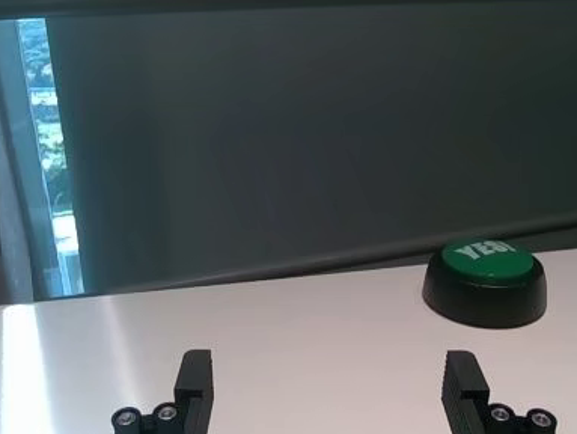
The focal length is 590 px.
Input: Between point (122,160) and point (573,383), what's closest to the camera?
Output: Point (573,383)
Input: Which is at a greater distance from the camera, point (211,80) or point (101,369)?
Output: Point (211,80)
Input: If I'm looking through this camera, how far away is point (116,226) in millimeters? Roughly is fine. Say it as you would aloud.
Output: Nine hundred thirty-eight millimetres
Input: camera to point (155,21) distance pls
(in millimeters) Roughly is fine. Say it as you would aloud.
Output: Eight hundred forty-nine millimetres
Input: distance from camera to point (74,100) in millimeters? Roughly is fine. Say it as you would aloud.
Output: Eight hundred sixty-four millimetres
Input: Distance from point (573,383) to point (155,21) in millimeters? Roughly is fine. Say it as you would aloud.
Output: Seven hundred twenty-seven millimetres
